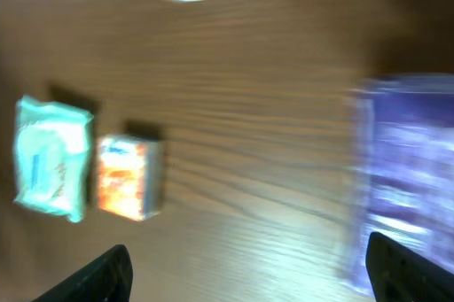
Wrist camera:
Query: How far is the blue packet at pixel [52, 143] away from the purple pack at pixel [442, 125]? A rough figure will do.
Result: They're about 342mm apart.
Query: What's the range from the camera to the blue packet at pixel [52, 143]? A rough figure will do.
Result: The camera is 292mm from the blue packet at pixel [52, 143].
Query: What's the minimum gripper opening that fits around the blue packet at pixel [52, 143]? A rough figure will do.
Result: Somewhere near 74mm.
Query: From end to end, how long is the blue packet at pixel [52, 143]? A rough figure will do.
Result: Roughly 120mm.
